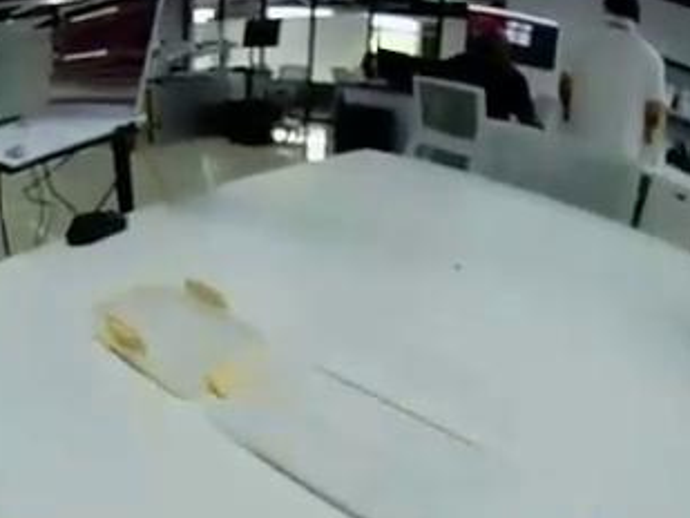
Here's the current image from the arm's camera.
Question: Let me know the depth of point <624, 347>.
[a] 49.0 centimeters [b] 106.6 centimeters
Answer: [a]

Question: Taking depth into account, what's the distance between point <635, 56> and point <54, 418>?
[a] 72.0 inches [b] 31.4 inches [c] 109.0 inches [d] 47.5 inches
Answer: [c]

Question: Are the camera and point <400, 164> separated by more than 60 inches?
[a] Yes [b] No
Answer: [b]

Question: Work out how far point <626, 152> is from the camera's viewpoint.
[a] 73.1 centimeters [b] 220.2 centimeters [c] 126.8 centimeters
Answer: [b]

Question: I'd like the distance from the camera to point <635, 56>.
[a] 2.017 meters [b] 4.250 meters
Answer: [a]

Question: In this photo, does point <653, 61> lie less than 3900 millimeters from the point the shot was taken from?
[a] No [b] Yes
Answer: [b]

